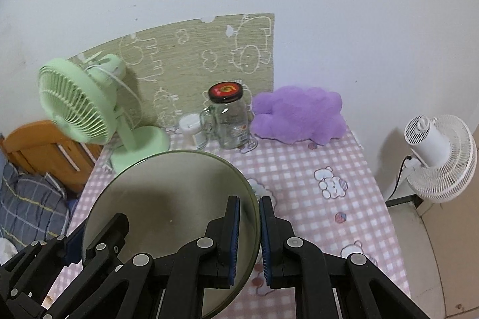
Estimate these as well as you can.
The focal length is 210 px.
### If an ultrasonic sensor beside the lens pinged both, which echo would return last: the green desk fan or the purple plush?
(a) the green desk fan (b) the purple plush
b

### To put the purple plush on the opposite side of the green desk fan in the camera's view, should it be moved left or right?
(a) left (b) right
a

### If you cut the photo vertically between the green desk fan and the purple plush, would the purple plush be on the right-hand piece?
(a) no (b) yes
b

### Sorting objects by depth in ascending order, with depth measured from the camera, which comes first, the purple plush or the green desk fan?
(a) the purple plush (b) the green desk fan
b

